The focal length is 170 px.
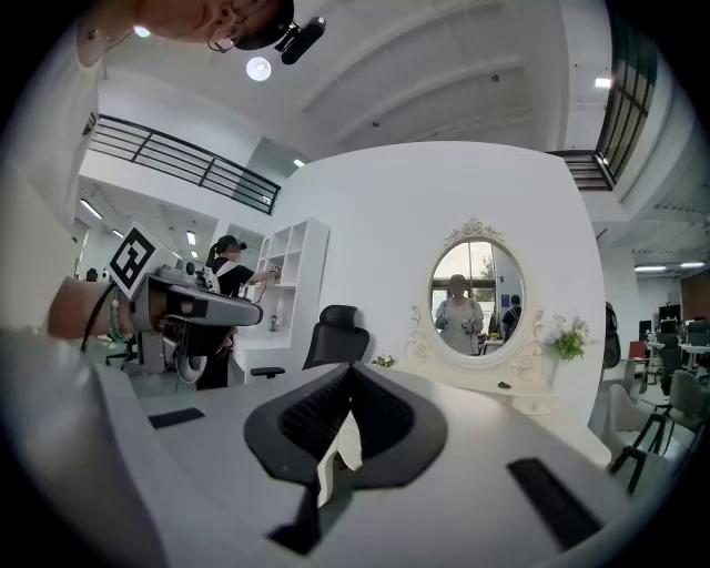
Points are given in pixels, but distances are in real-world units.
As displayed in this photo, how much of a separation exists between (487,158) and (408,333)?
120.9cm

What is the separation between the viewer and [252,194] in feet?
10.720

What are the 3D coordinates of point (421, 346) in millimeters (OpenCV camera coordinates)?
(322, 332, 773)

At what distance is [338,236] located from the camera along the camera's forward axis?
1.521 meters

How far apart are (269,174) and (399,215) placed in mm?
4336

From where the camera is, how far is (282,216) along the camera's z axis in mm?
2687

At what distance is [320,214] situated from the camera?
1.855 meters

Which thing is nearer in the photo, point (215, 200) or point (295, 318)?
point (295, 318)

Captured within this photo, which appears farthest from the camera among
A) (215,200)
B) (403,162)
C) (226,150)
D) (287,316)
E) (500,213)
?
(226,150)

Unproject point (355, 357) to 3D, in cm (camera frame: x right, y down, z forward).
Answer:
(-0.5, 47.3, 96.7)

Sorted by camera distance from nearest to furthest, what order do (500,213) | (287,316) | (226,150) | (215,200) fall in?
(500,213), (287,316), (215,200), (226,150)

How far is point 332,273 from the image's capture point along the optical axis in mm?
1467

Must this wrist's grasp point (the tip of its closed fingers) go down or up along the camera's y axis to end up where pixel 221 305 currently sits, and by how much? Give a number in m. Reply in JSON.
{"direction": "up", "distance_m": 0.029}

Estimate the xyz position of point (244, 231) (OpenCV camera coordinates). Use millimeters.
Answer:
(-2181, -957, 2854)

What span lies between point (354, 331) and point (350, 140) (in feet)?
18.157

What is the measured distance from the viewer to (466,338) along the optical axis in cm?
68.9

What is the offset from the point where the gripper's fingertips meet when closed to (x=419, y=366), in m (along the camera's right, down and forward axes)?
(0.327, 0.383, 0.653)

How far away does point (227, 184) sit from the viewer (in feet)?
9.585

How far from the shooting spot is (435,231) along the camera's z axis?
90.9 centimetres

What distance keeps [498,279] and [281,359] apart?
1477mm

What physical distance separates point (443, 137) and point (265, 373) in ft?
18.683

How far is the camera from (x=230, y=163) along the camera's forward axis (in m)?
2.908

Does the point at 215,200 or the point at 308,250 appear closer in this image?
the point at 308,250

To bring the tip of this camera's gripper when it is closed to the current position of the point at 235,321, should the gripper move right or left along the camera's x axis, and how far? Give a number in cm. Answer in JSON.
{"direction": "left", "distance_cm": 11.2}

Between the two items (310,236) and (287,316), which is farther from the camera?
(287,316)

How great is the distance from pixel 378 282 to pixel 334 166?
177.4 cm

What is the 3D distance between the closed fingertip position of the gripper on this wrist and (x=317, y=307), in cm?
141.4
